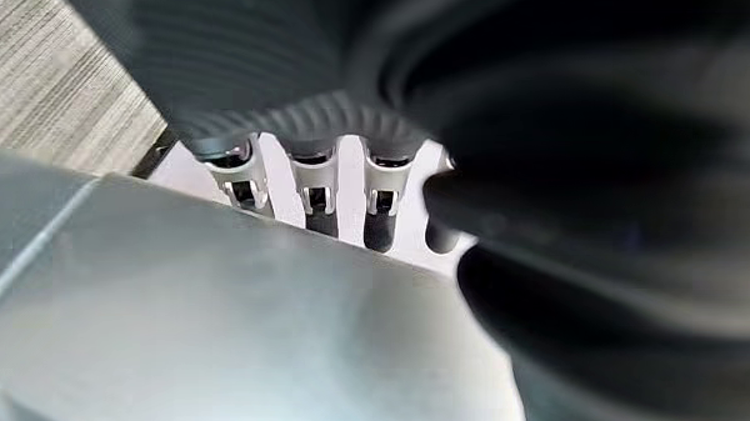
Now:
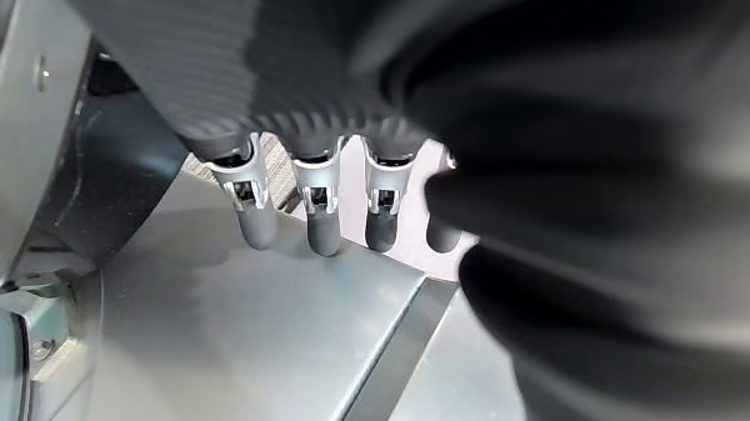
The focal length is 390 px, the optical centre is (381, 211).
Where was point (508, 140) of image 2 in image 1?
on the gripper
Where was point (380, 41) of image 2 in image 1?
on the gripper
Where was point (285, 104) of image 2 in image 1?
on the gripper
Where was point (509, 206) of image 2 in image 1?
on the gripper
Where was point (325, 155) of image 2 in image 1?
on the gripper
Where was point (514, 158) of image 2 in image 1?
on the gripper
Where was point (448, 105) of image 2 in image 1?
on the gripper
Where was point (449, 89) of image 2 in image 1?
on the gripper
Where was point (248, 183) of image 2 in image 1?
on the gripper
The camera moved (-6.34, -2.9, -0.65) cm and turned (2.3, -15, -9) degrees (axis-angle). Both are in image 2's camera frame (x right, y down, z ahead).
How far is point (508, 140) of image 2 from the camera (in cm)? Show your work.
In image 1: it moves with the camera, so can't triangulate
Depth by eye ≈ 6.2 cm
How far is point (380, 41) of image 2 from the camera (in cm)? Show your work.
In image 1: it moves with the camera, so can't triangulate
Depth by eye ≈ 6.5 cm
